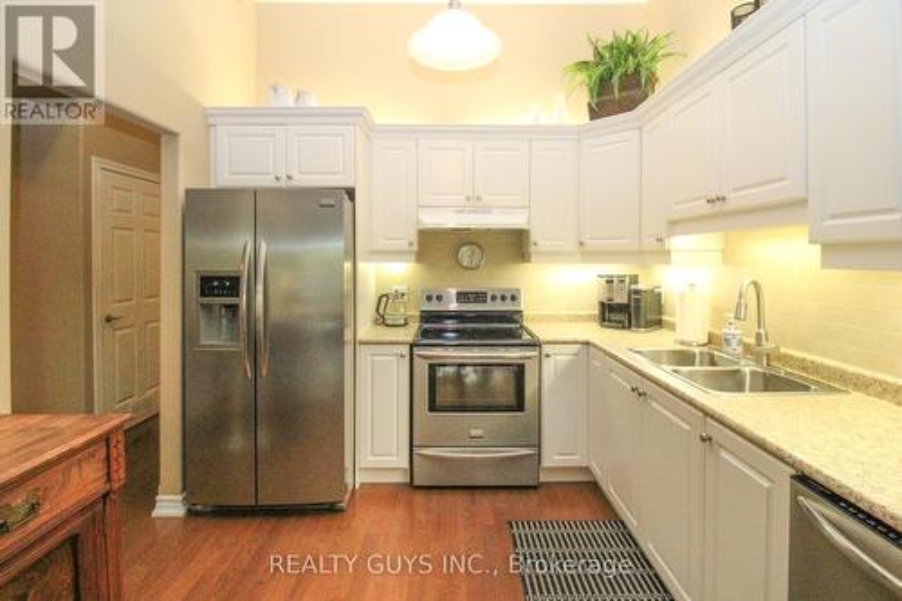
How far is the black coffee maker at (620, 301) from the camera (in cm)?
352.0
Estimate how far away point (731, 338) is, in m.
2.406
